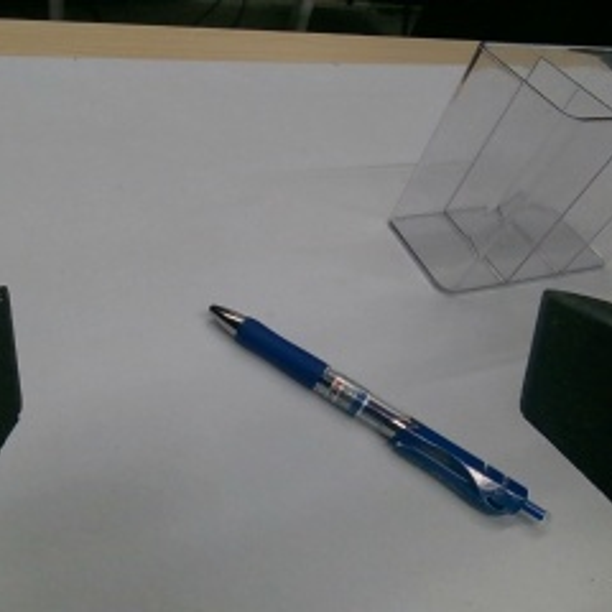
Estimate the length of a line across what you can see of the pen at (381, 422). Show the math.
Physical size ≈ 14.7 cm
Opposite edges: (218, 320), (536, 519)
Size in the image = √((536 - 218)² + (519 - 320)²) = 375 px
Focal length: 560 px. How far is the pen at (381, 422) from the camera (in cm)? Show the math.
Depth = focal length · physical size / size in the image = 560 · 14.7 / 375 = 22.0 cm
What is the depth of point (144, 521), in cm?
18.2
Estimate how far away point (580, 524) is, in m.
0.213
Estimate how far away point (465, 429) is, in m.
0.231
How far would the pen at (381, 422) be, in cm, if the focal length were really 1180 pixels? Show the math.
Depth = focal length · physical size / size in the image = 1180 · 14.7 / 375 = 46.3 cm
